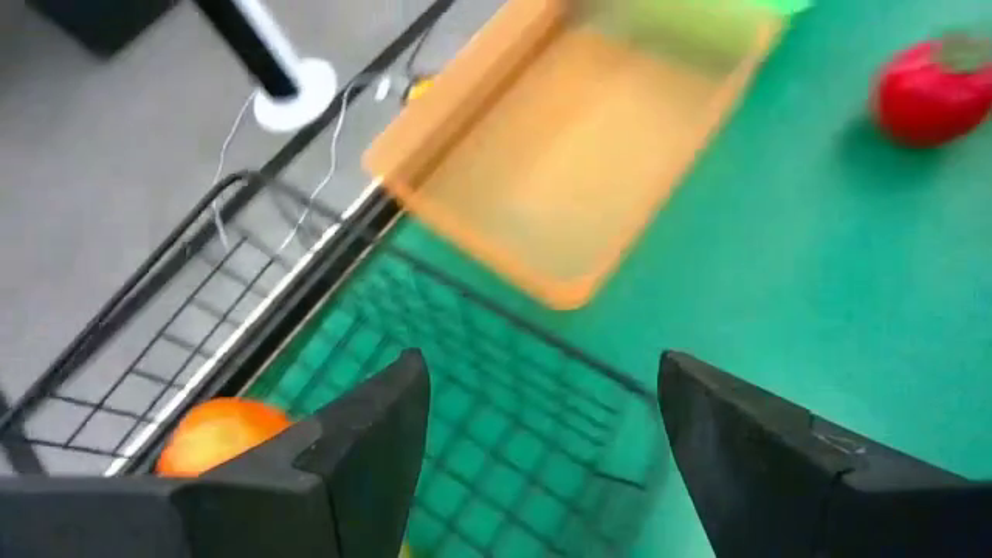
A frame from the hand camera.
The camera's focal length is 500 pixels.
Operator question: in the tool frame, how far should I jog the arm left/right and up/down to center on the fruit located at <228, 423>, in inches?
Move the gripper 6.7in left and 4.8in down.
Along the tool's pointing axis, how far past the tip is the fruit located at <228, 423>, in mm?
149mm or so.
